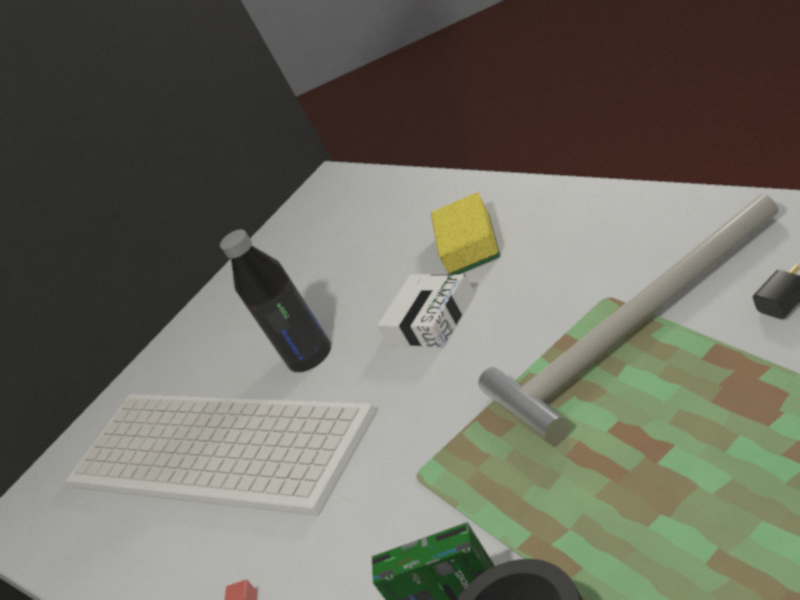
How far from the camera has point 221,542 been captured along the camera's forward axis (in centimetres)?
109.6

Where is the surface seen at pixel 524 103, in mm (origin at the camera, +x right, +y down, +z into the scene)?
(306, -483, 2800)

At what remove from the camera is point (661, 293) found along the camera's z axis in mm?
1056

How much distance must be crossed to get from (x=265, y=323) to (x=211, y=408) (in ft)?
0.384

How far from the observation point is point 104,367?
139.7cm

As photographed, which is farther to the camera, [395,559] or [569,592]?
[395,559]

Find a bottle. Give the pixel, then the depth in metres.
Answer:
(276,304), 1.193 metres

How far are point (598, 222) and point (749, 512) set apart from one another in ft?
1.437

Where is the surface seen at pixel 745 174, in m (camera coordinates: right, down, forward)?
(0.672, -0.244, 2.212)

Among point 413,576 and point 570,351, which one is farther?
point 570,351

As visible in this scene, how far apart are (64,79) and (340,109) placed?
195.6 cm

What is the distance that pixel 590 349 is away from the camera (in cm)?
103.9

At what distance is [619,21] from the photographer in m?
2.906

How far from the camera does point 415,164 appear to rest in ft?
9.211

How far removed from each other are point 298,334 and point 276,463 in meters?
0.158

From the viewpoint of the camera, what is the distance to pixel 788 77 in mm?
2395

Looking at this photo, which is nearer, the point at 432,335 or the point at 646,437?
the point at 646,437

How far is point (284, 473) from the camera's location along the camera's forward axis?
3.627 feet

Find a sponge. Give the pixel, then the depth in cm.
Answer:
(464, 235), 124.8 cm
